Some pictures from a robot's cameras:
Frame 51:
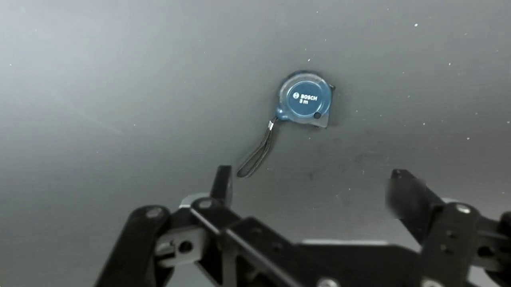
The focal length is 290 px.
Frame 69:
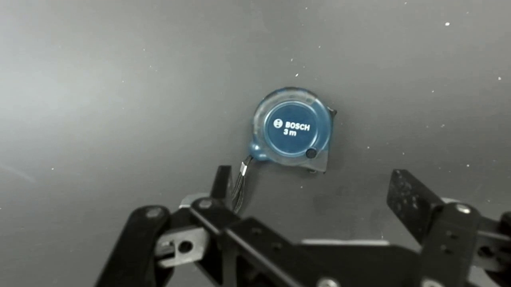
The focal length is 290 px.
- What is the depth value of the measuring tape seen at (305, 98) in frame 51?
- About 0.329 m.
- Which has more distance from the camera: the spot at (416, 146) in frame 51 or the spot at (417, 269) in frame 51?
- The spot at (416, 146) in frame 51, it's more distant.
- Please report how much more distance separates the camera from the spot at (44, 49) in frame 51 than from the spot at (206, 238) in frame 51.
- About 0.256 m further away.
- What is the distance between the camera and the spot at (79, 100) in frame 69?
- I'd say 0.261 m.
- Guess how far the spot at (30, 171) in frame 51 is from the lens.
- Roughly 0.424 m from the viewpoint.
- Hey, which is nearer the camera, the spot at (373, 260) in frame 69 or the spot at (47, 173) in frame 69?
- The spot at (373, 260) in frame 69 is nearer.
